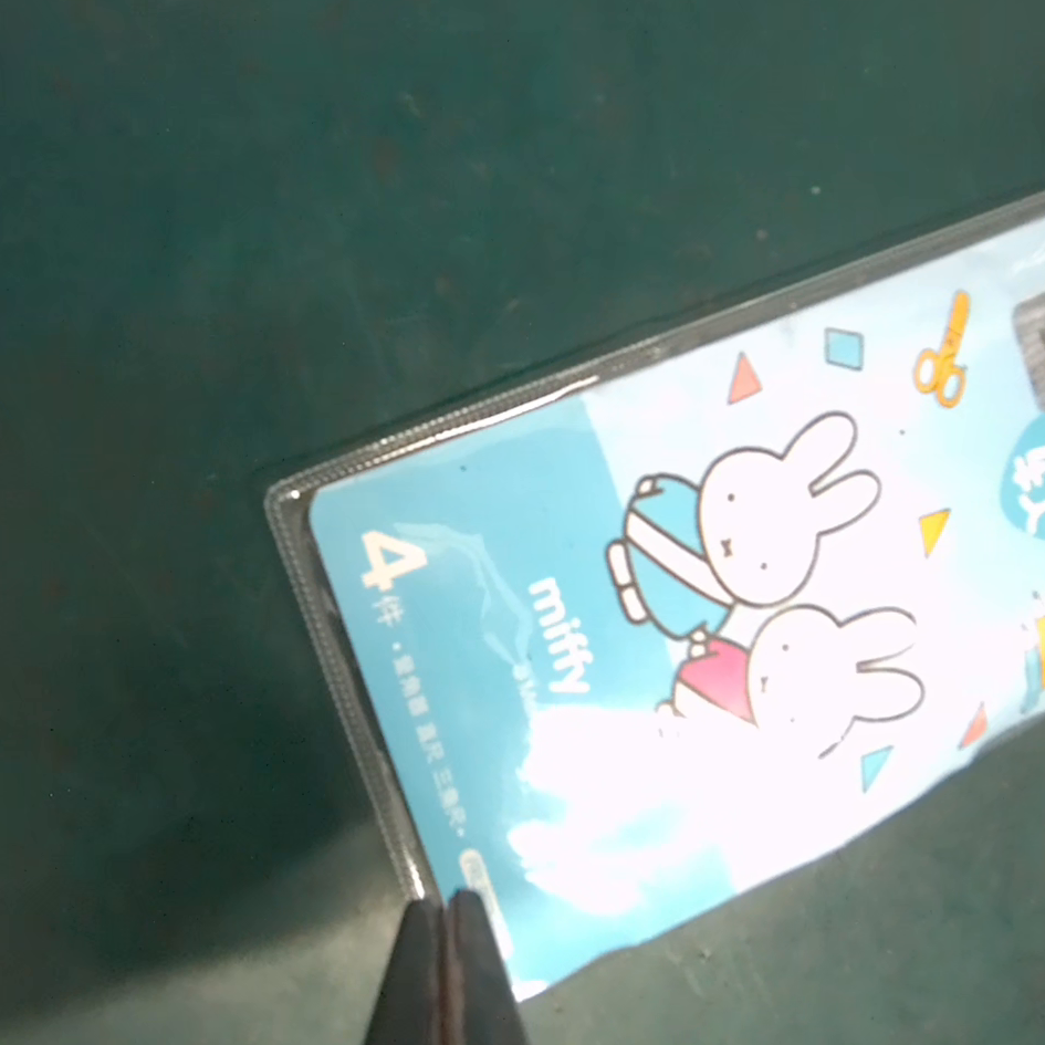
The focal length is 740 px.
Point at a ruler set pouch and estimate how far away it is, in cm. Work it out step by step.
Pixel: (696, 595)
Opposite edges: (801, 283), (991, 740)
Span in pixels = √((991 - 801)² + (740 - 283)²) = 495 px
True span ≈ 8.1 cm
Distance from the camera = focal length · true span / span in pixels = 740 · 8.1 / 495 = 12.1 cm
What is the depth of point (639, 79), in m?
0.111
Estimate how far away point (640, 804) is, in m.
0.116
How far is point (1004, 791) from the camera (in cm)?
14.4
